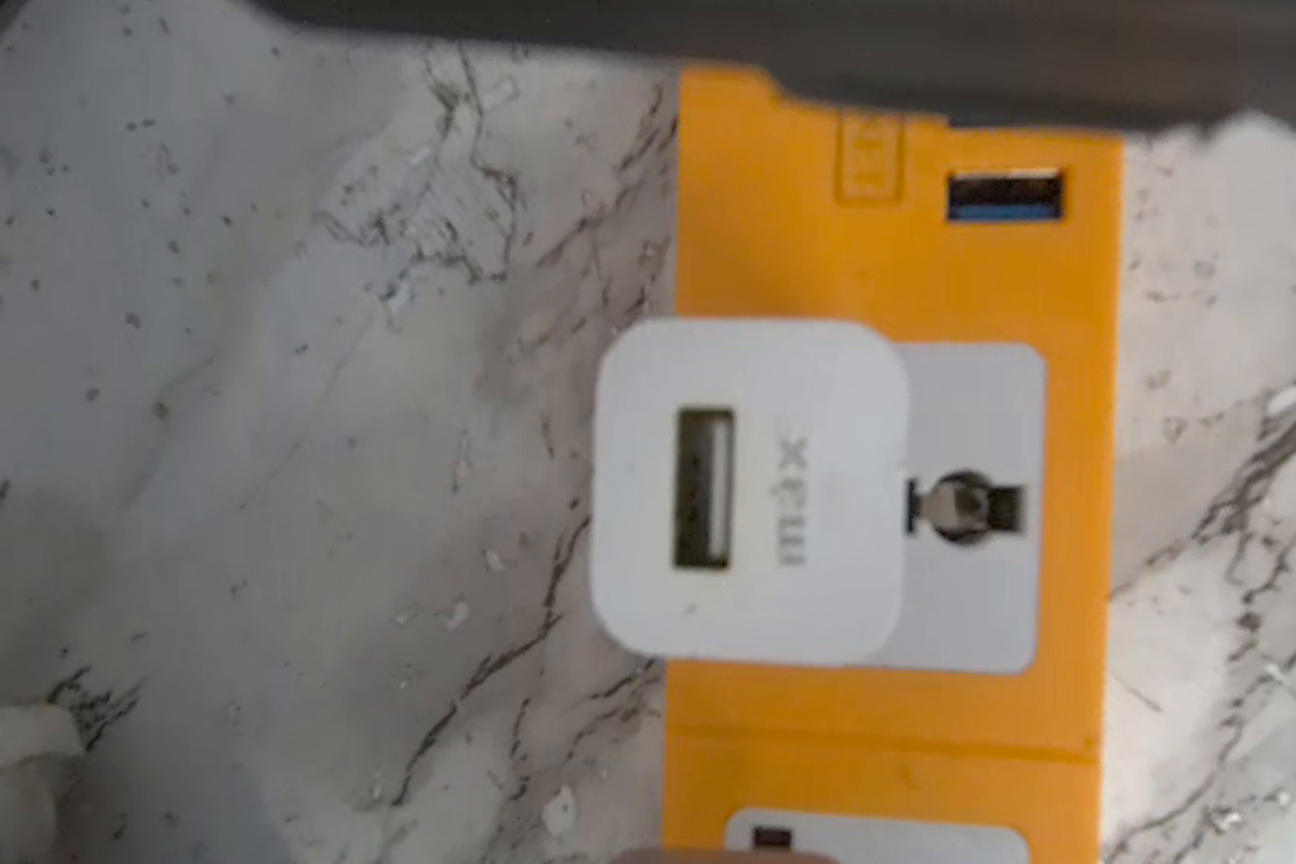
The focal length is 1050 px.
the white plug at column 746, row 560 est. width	24 mm
